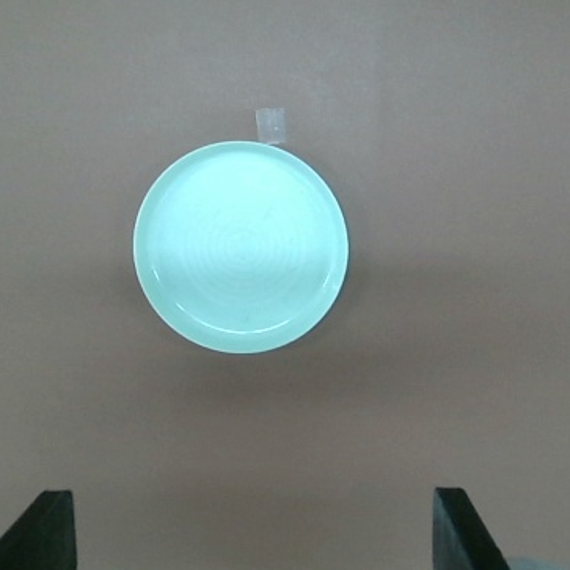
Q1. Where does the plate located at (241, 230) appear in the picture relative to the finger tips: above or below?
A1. above

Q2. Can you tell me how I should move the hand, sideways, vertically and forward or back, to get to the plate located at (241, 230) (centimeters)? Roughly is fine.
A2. 4 left, 7 up, 38 forward

